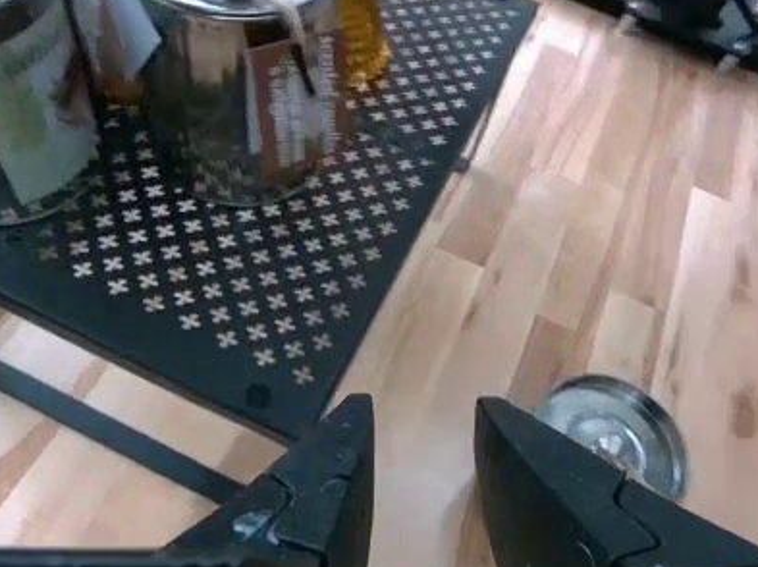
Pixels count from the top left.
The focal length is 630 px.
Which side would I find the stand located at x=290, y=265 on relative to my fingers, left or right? left
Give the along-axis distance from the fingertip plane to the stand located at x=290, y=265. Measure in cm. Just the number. 15.6
